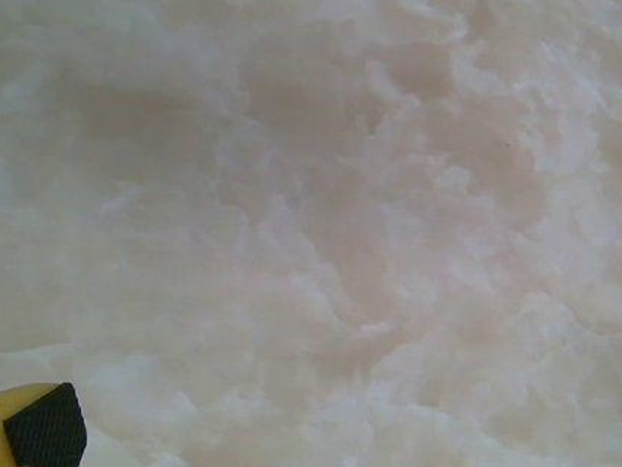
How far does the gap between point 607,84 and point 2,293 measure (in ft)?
1.08

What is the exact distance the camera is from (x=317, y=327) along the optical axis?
246 millimetres

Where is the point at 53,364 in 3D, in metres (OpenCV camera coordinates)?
(-0.092, 0.047, 0.217)

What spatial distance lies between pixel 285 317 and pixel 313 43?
13.4 cm

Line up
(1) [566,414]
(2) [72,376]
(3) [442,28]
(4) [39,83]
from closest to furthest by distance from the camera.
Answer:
(2) [72,376] → (4) [39,83] → (1) [566,414] → (3) [442,28]

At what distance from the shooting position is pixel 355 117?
10.89 inches

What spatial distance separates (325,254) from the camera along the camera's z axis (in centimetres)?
25.5

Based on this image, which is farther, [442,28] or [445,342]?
[442,28]

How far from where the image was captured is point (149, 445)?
218 mm

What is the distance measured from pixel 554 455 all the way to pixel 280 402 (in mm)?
129

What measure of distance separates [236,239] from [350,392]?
7.9cm

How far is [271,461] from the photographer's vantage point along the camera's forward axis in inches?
8.96

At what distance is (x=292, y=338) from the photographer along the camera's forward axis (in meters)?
0.24

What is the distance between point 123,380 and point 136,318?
2.3 cm

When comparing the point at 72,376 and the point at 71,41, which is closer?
the point at 72,376

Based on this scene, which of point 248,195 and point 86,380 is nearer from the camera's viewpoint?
point 86,380

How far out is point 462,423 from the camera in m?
0.25

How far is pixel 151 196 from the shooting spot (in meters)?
0.24

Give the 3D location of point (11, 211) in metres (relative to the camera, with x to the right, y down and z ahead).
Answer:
(-0.112, -0.009, 0.227)

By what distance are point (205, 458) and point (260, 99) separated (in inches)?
5.98

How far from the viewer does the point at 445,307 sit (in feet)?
0.86

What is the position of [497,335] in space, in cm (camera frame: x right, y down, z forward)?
(8.7, 4.7, 26.7)

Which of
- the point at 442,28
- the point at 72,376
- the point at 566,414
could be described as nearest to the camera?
the point at 72,376
